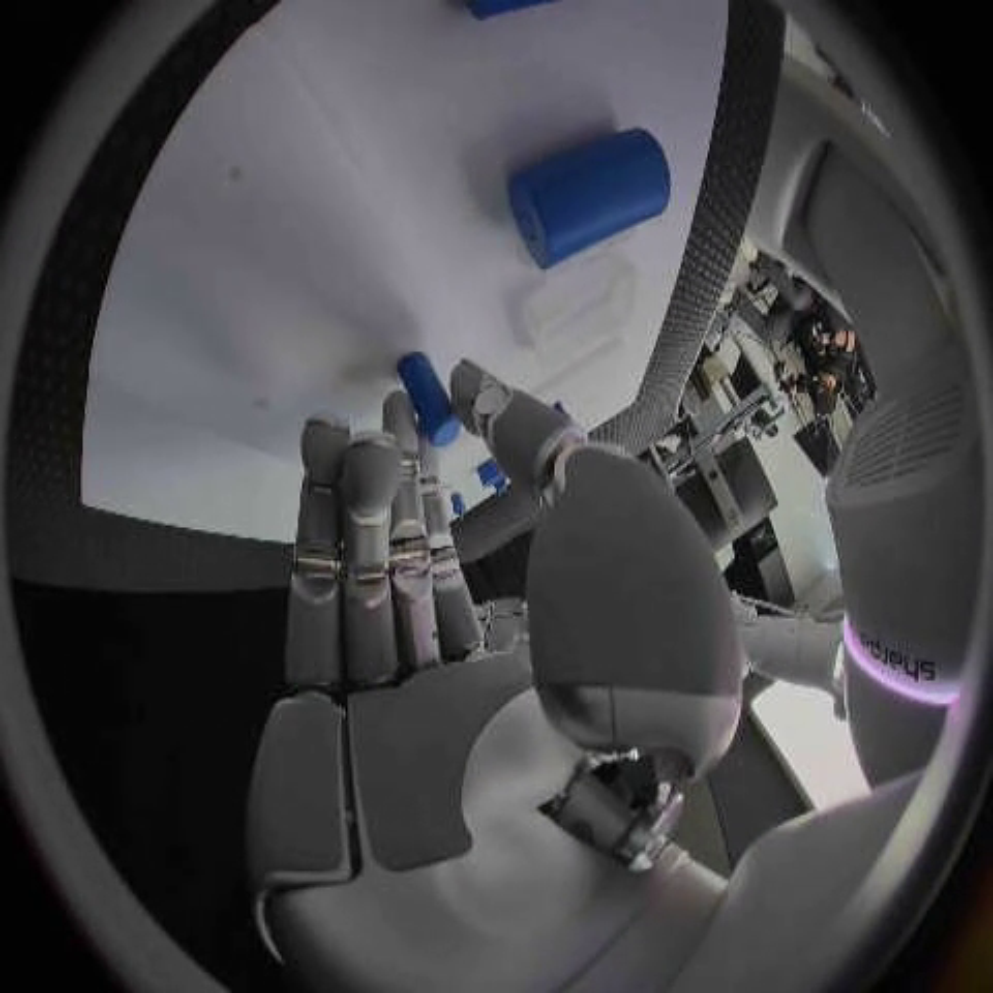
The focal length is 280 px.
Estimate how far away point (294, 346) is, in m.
0.095
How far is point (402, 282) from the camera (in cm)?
10.1
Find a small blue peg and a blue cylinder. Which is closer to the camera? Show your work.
Small blue peg: at (423, 394), depth ≈ 11.8 cm
Blue cylinder: at (590, 195), depth ≈ 7.2 cm
Depths: 7.2 < 11.8
Answer: blue cylinder
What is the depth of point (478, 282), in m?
0.118
